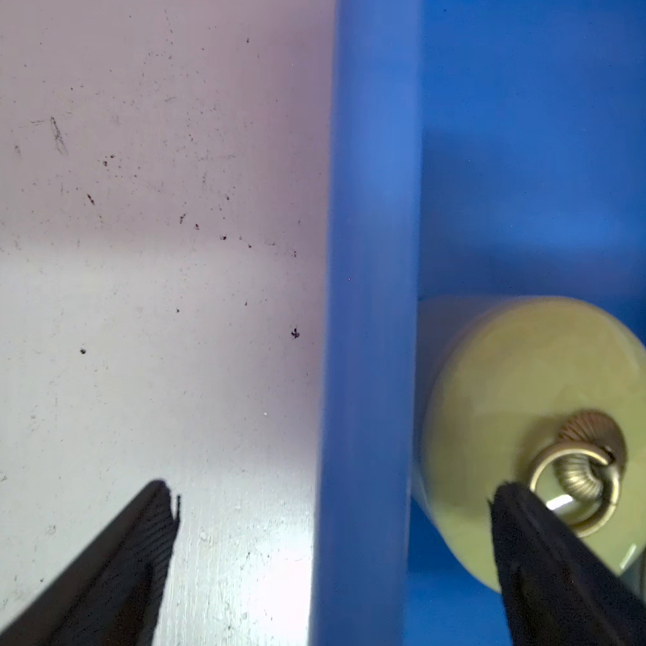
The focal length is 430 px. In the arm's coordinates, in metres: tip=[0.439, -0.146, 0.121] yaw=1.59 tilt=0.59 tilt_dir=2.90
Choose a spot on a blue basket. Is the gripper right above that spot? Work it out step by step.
Blue basket: pixel (642, 72)
Going straight down, the gripper lands at: (332, 507)
Error right in the image ≈ 0.187 m
Error up in the image ≈ 0.158 m
Image right, in the arm's axes = (cos(yaw), sin(yaw)) = (cos(1.59), sin(1.59)) = (-0.019, 1.000)
Image up, in the arm's axes = (-sin(yaw), cos(yaw)) = (-1.000, -0.019)
Move = error right * image right + error up * image up = 0.187 * (-0.019, 1.000) + 0.158 * (-1.000, -0.019) = (-0.162, 0.184) m
Goal = tip + move = (0.439, -0.146) + (-0.162, 0.184) = (0.277, 0.038) m
Distance to move = sqrt((-0.162)^2 + 0.184^2) = 0.245 m
Lined up (within 0.02 m)? 0.245 >= 0.02, so no
